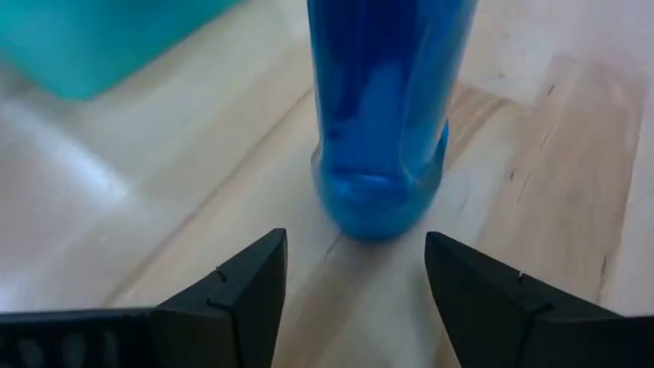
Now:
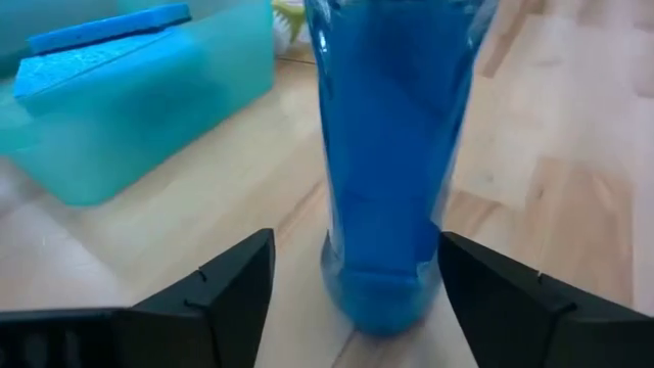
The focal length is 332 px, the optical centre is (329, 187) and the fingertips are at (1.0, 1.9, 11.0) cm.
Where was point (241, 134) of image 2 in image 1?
[236, 30]
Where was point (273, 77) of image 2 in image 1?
out of view
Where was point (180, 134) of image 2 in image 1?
[172, 26]
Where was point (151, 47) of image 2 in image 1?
out of view
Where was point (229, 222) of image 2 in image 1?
[227, 119]
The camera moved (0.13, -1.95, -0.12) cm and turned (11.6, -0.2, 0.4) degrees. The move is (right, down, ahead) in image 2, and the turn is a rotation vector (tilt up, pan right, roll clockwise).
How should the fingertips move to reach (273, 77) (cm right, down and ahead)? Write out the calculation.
Same point in image 1: out of view, so can't triangulate
Estimated depth ≈ 27.0 cm
Right of the camera = (x − centre x) × depth ÷ focal length = (273 − 329) × 27.0 ÷ 332 = -4.6 cm
Down from the camera = (y − centre y) × depth ÷ focal length = (77 − 187) × 27.0 ÷ 332 = -8.9 cm
Offset = (right, down, depth) − fingertips = (-4.6, -8.9, 27.0) − (1.0, 1.9, 11.0) = (-5.6, -10.8, 16.0) cm
Between the fingers? no
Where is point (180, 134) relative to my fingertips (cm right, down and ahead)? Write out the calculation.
Same point in image 1: (172, 26)
Lens distortion: small
Without the rotation = (172, 26) rotated by (-11.6, 0.2, -0.4) degrees = (184, 104)
Shift in y = 104 − 134 = -30 px
Pixels from centre = 104 − 187 = -83 px
Depth = (focal length × move down − pixels from centre × move ahead) ÷ shift = (332 × (-1.95) − (-83) × (-0.12)) ÷ (-30) = (-647.4 − 9.96) ÷ (-30) = -657.36 ÷ (-30) = 21.9 cm
Right of the camera = (x − centre x) × depth ÷ focal length = (180 − 329) × 21.9 ÷ 332 = -9.8 cm
Down from the camera = (y − centre y) × depth ÷ focal length = (134 − 187) × 21.9 ÷ 332 = -3.5 cm
Offset = (right, down, depth) − fingertips = (-9.8, -3.5, 21.9) − (1.0, 1.9, 11.0) = (-10.8, -5.4, 10.9) cm
Between the fingers? no
